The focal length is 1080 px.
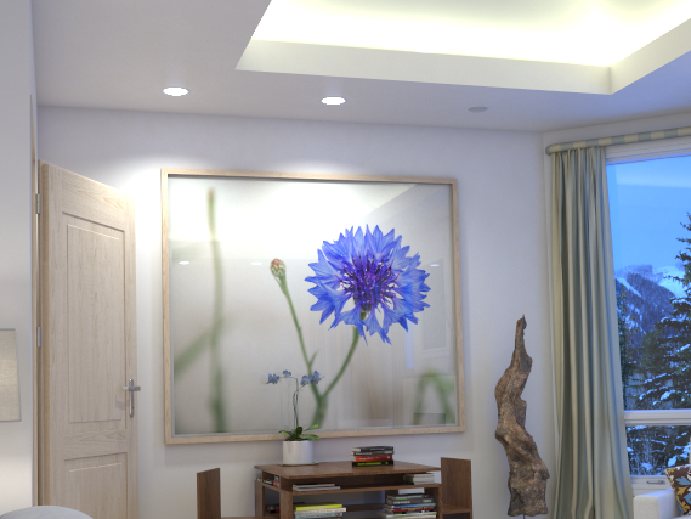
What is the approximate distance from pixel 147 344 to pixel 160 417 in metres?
0.39

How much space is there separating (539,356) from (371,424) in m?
1.11

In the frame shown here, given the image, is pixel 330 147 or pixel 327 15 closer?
pixel 327 15

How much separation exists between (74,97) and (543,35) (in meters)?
2.42

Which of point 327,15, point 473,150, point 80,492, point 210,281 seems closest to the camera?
point 80,492

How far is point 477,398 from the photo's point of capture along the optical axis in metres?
6.14

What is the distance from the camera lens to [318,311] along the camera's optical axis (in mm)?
5956

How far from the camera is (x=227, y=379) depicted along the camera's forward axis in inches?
227

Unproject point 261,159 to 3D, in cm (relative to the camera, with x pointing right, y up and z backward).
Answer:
(-46, 54, -599)

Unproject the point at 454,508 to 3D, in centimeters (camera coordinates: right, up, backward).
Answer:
(56, -128, -546)

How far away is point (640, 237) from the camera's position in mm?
6191

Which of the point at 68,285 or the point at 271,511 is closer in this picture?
the point at 68,285

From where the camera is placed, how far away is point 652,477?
19.5 ft

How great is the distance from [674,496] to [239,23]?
290 centimetres

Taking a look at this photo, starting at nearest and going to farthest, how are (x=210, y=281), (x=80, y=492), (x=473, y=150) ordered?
1. (x=80, y=492)
2. (x=210, y=281)
3. (x=473, y=150)

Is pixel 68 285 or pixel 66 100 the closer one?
pixel 68 285

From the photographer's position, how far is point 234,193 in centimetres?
592

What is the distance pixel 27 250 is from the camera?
3.57 m

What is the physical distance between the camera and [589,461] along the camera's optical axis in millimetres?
6008

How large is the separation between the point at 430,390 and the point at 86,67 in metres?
2.52

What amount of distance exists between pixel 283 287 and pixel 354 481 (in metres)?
1.25

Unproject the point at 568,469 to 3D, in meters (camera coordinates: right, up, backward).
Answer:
(1.30, -1.22, -6.14)

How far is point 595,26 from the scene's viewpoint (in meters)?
5.61
